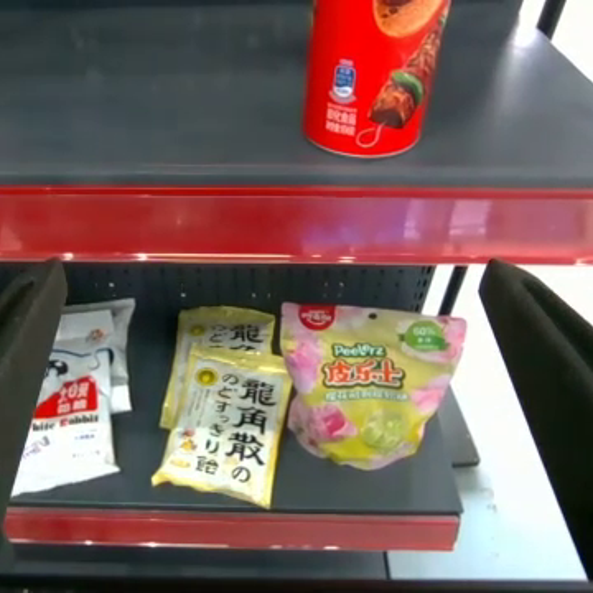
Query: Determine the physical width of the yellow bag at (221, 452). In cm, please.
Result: 11.7 cm.
